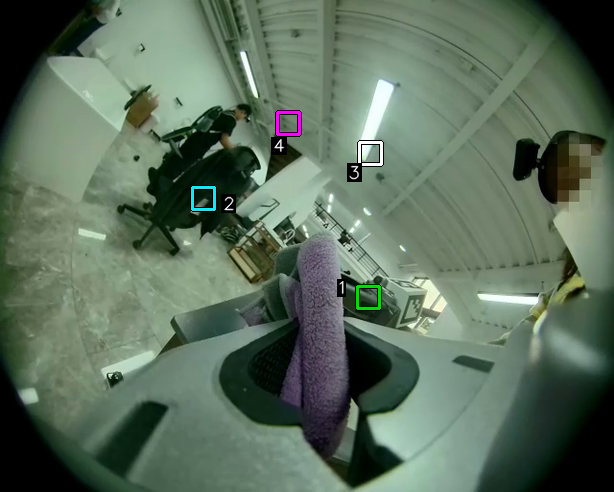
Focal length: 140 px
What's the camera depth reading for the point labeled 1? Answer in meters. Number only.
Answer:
0.19
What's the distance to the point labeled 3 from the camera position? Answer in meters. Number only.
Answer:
2.21
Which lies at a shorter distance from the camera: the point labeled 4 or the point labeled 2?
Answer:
point labeled 2
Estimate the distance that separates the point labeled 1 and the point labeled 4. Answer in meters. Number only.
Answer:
4.66
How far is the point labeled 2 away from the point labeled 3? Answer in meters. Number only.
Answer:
2.59
